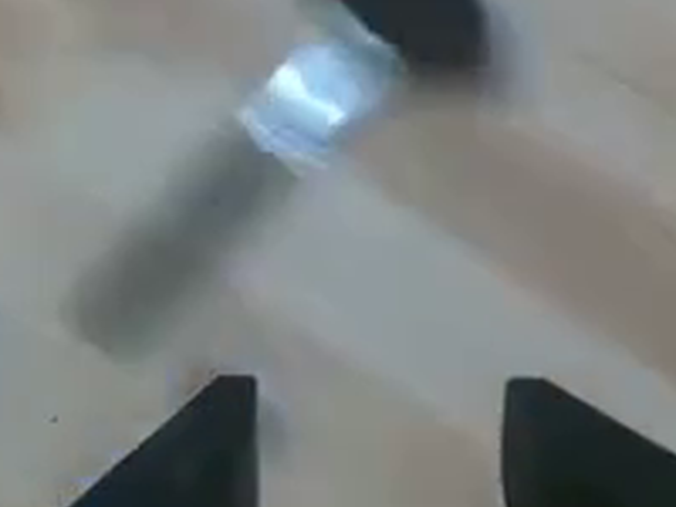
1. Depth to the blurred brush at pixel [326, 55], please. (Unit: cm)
Roughly 31.8 cm from the viewpoint.
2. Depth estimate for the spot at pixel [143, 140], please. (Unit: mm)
Looks like 316 mm.
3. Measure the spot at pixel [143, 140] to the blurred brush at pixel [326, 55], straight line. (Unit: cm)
Around 5.8 cm.
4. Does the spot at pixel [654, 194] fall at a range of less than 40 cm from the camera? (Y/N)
Y.
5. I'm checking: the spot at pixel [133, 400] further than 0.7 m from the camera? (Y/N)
N.
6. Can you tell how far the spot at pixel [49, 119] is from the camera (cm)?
Estimated at 31.8 cm.
